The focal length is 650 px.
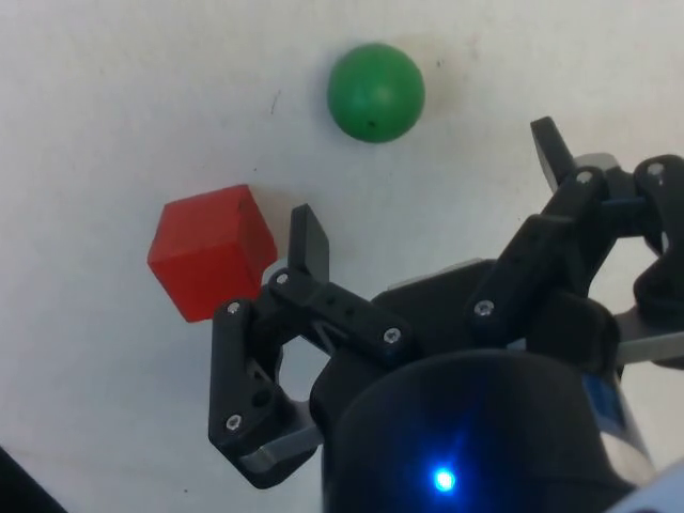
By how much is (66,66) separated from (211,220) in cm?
9.8

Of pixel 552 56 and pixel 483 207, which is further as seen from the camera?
pixel 483 207

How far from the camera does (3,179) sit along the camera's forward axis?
0.355 meters

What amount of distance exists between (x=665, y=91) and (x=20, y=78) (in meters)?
0.313

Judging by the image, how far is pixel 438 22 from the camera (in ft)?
0.978

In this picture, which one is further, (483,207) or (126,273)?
(126,273)

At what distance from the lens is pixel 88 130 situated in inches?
13.19

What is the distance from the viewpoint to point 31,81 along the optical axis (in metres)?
0.317

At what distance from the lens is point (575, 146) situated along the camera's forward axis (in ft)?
1.121

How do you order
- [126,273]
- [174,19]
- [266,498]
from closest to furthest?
[174,19], [126,273], [266,498]

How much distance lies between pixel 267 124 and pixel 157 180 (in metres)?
0.071

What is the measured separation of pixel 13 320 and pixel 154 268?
15.9 cm

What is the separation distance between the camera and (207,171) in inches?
13.84

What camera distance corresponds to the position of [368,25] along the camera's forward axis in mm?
299

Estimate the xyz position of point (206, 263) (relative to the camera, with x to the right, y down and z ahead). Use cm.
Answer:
(-6.9, -0.2, 32.7)

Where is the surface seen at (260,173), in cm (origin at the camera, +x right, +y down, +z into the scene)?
(-4.6, -5.1, 35.3)

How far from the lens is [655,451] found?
531mm

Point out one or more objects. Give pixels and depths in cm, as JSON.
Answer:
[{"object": "green ball", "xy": [376, 91], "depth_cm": 27.9}]
